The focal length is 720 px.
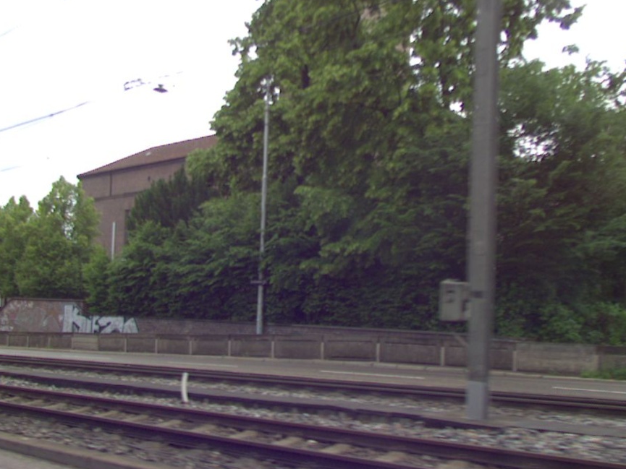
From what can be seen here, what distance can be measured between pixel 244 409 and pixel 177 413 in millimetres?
1050

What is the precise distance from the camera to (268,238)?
27.9m

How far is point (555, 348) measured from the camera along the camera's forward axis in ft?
70.9

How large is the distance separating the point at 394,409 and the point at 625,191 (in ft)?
44.8

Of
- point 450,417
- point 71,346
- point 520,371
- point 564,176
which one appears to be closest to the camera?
point 450,417

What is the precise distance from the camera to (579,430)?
8553mm

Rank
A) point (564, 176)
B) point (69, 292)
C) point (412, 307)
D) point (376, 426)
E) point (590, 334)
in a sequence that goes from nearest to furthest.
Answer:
1. point (376, 426)
2. point (590, 334)
3. point (412, 307)
4. point (564, 176)
5. point (69, 292)

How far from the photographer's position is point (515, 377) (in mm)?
20193

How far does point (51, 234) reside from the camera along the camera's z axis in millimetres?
51452

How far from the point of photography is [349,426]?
942 cm

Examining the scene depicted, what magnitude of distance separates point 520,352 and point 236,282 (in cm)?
1227

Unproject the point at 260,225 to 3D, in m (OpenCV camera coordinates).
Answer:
(-2.12, -0.32, 28.70)

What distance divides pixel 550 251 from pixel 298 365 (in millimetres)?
8698

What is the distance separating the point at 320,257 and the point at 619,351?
9984mm

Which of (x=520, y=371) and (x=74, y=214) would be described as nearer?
(x=520, y=371)

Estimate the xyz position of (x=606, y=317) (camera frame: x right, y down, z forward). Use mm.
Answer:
(8640, 2436, 22083)

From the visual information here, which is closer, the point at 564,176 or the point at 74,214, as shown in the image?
the point at 564,176

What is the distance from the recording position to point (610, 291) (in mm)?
26759

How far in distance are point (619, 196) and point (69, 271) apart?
3892 centimetres

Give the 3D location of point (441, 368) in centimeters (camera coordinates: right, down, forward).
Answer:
(375, 389, 2153)

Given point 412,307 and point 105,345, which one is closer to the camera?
point 412,307

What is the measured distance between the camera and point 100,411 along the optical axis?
401 inches

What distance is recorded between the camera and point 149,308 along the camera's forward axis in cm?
3274
